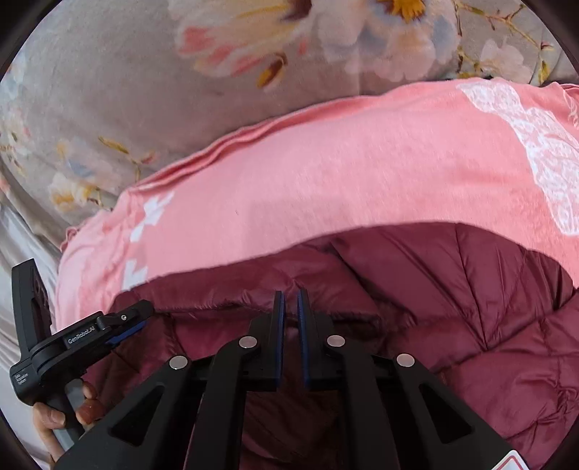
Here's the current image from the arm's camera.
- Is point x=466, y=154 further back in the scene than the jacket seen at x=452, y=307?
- yes
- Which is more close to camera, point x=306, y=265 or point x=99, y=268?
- point x=306, y=265
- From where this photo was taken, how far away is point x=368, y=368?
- about 2.4 inches
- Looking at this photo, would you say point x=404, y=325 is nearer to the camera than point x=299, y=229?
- yes
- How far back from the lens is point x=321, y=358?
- about 2.8 inches
